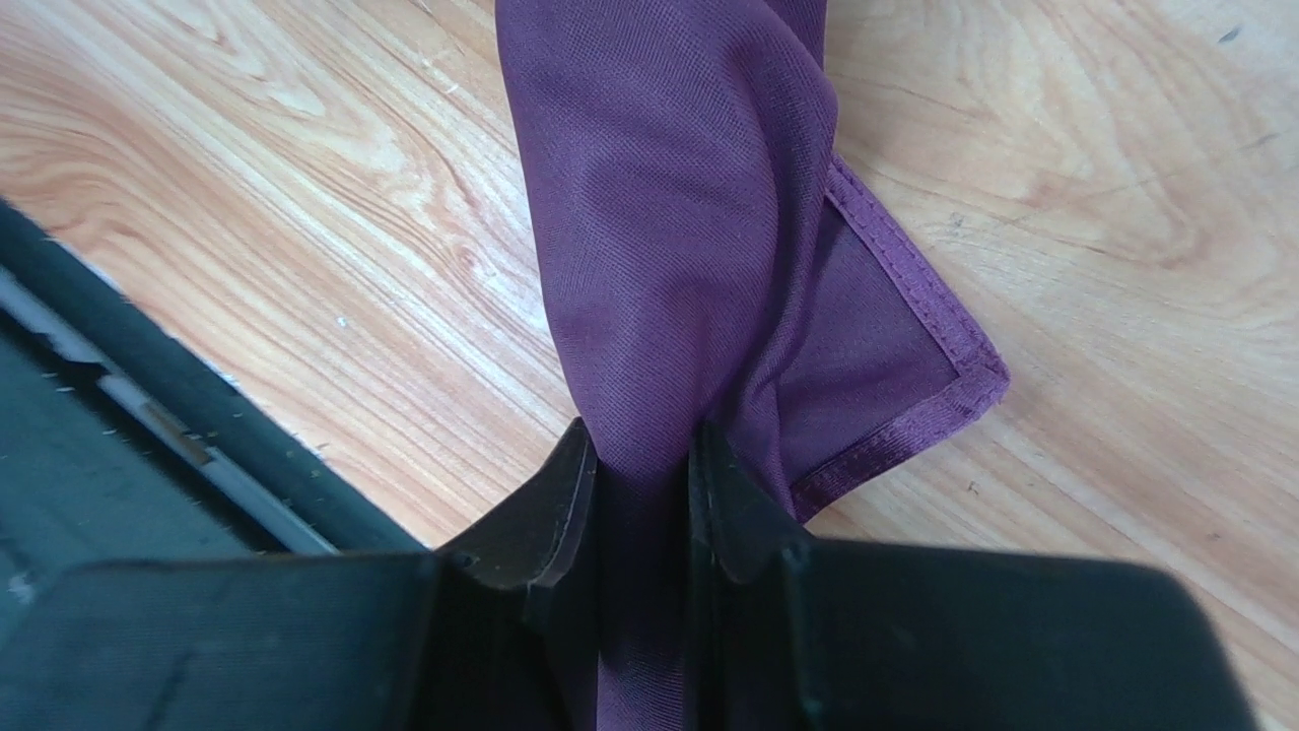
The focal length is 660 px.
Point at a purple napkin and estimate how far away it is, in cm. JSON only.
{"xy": [755, 313], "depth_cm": 12.4}
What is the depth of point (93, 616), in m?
0.033
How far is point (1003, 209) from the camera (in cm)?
13.2
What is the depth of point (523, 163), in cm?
13.0
